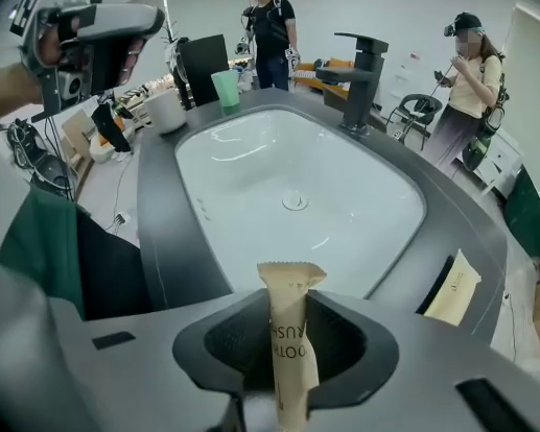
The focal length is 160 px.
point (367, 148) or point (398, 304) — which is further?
point (367, 148)

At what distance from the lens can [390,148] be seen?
0.25 metres

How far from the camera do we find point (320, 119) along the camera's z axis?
329 mm

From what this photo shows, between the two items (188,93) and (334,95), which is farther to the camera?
(188,93)

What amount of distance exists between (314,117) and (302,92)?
3.30m

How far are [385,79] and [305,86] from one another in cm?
180.0

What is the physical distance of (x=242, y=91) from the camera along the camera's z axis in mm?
2874

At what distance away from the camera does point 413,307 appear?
114 mm

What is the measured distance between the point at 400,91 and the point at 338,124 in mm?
2665

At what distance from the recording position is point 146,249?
180 millimetres

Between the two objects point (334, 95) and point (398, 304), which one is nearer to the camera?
point (398, 304)

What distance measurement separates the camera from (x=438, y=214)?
6.30 inches

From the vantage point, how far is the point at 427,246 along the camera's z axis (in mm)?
137

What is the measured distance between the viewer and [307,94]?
2.59 m

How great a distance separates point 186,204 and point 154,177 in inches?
4.57

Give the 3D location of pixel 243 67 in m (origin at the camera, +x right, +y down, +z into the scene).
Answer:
(-0.637, -3.059, 2.554)

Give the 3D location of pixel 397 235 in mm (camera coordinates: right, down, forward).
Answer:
(165, 27, 167)
